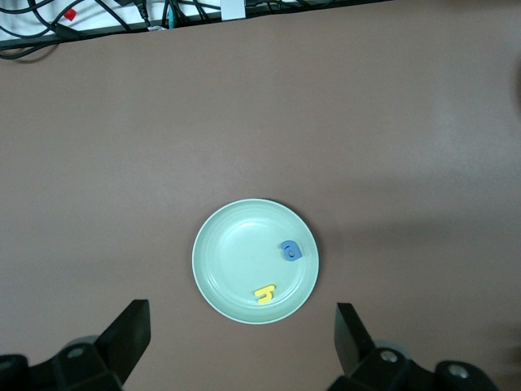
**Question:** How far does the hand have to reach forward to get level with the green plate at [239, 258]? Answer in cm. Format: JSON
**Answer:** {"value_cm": 35.0}

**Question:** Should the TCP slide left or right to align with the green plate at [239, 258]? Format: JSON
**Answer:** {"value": "left"}

